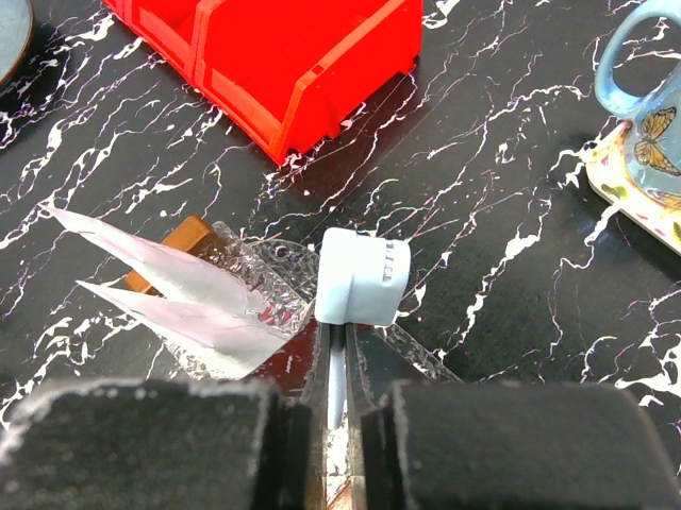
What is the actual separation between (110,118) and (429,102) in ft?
1.003

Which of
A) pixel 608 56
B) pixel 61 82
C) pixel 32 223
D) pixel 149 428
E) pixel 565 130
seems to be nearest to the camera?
pixel 149 428

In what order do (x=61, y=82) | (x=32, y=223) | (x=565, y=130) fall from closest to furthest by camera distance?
(x=565, y=130) < (x=32, y=223) < (x=61, y=82)

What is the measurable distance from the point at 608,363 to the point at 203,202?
1.073ft

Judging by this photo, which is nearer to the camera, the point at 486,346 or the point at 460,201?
the point at 486,346

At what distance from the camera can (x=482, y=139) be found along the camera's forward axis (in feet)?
1.110

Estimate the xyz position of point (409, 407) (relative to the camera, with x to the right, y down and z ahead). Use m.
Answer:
(0.006, 0.015, 0.042)

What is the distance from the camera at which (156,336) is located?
322 mm

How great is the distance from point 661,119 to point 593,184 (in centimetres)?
5.8

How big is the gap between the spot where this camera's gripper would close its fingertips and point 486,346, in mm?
172

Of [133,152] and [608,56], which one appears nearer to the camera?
[608,56]

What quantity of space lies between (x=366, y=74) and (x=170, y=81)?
205mm

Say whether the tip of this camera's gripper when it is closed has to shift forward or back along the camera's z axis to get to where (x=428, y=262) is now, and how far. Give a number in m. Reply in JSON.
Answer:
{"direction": "forward", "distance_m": 0.161}

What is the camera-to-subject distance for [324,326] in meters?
0.117

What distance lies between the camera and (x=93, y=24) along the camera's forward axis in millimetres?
453

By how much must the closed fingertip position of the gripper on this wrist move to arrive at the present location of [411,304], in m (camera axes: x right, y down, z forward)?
(0.050, 0.013, 0.152)

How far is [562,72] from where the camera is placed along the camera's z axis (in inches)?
13.77

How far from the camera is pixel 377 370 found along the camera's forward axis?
0.086 m

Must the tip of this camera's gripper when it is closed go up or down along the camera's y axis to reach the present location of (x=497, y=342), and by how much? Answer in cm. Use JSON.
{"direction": "down", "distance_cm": 3.8}

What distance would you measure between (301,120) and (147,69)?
219mm

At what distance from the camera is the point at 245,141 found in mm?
371

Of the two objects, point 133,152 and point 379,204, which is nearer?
point 379,204

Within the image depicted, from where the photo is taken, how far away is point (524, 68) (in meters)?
0.357

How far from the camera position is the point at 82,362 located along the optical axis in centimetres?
32.1

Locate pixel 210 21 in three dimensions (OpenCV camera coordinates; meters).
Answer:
(-0.106, -0.187, 0.324)

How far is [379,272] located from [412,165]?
259 mm

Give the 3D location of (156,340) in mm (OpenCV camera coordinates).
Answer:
(-145, 63, 320)
